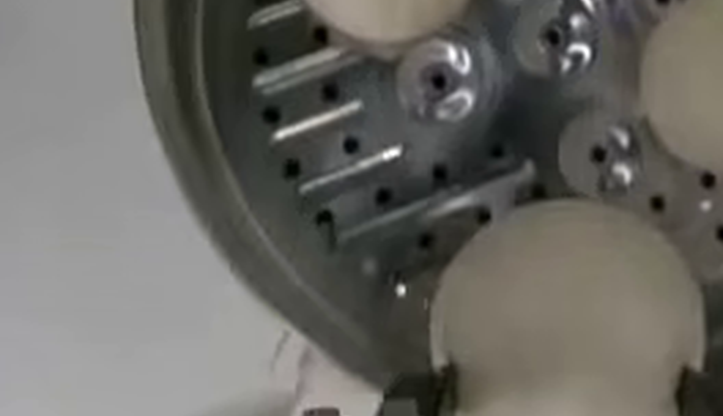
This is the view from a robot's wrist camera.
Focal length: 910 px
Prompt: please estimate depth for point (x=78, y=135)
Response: About 0.519 metres.

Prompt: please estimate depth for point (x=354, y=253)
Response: About 0.362 metres.

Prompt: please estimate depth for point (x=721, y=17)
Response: About 0.328 metres.

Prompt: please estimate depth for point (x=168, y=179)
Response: About 0.517 metres.

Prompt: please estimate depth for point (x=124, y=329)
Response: About 0.512 metres.

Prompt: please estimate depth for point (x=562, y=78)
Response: About 0.362 metres.

